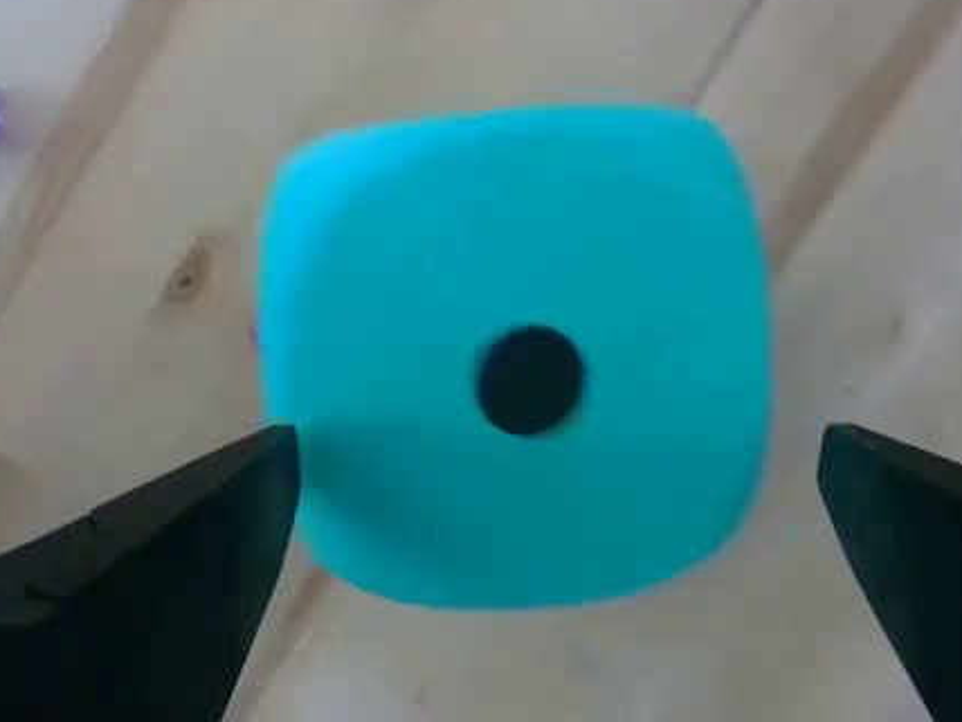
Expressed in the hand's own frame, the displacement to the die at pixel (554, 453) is 2mm to the left, 2mm down and 2mm forward.
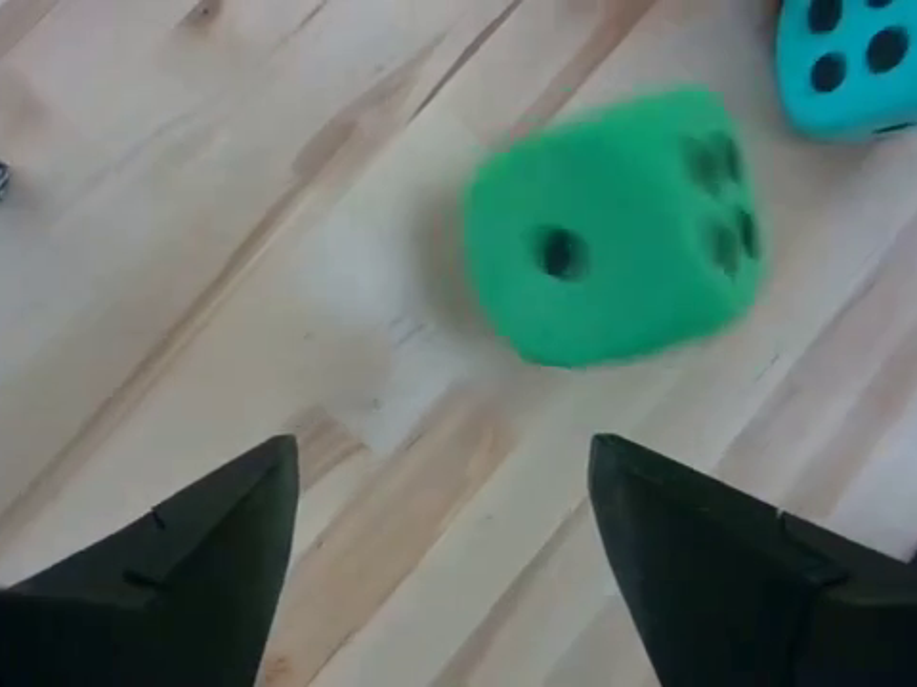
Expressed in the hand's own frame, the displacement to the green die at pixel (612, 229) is 56mm to the right, 25mm up and 92mm forward.
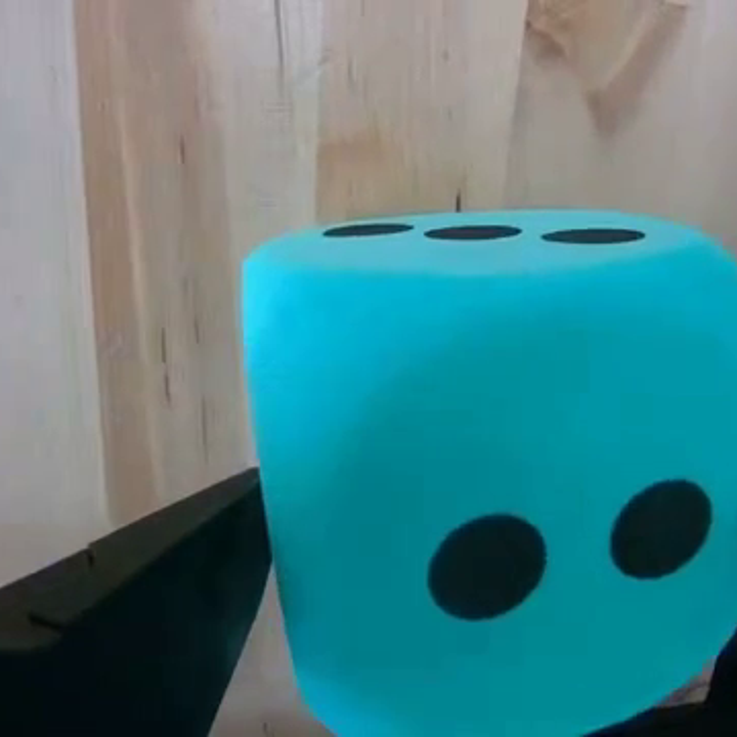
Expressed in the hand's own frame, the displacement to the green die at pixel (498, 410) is 5mm to the left, 22mm up and 18mm back.
